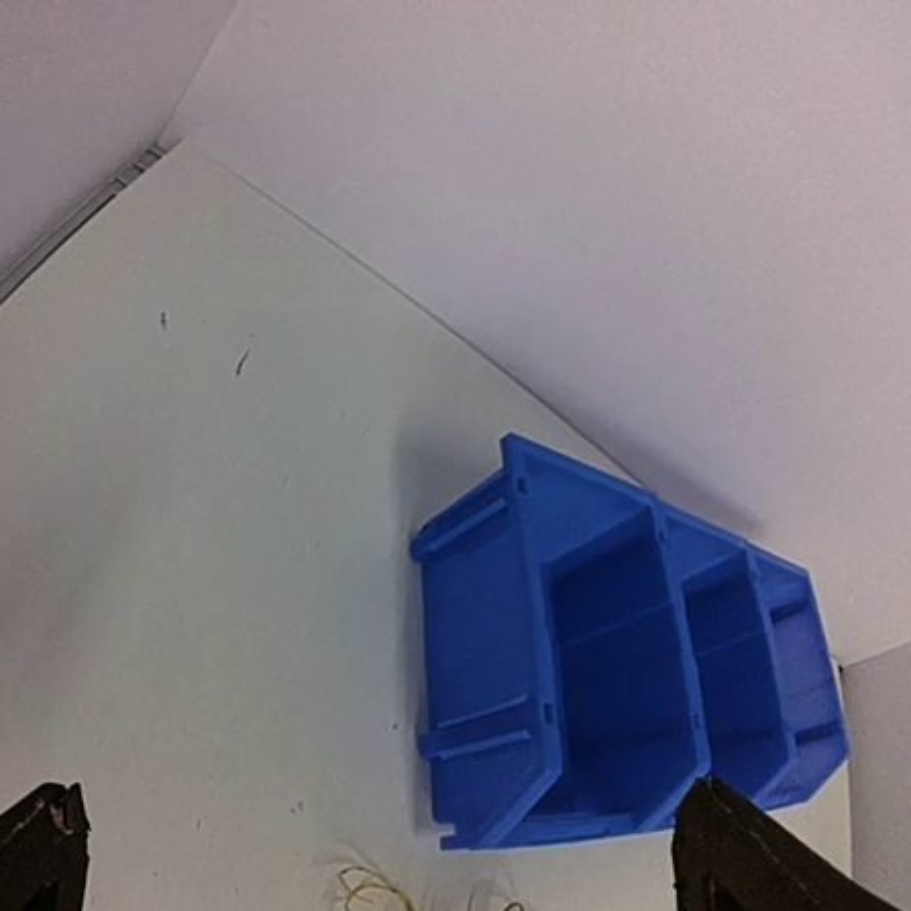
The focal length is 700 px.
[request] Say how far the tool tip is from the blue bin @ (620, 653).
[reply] 418 mm.
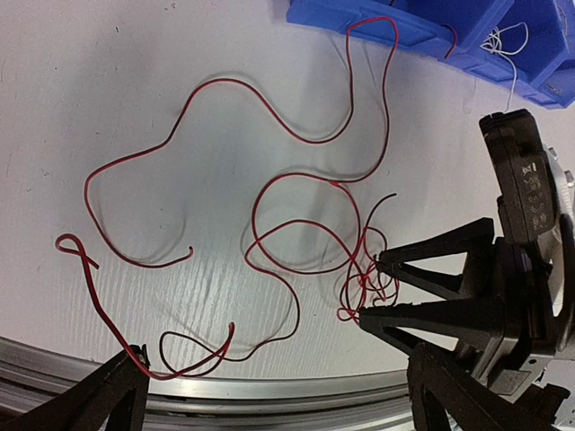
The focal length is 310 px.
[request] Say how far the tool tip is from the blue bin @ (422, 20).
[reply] 240 mm.
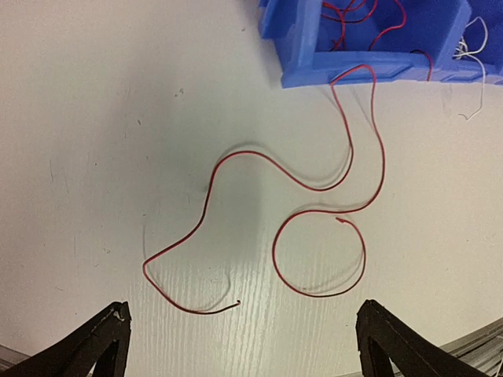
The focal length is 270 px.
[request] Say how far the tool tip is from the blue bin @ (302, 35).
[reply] 155 mm.
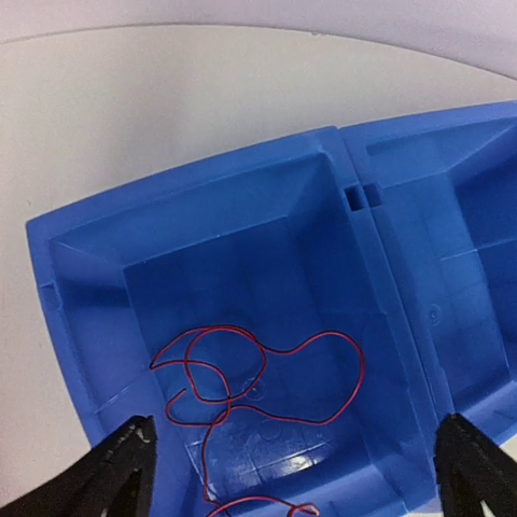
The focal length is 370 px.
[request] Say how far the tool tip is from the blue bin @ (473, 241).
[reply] 264 mm.
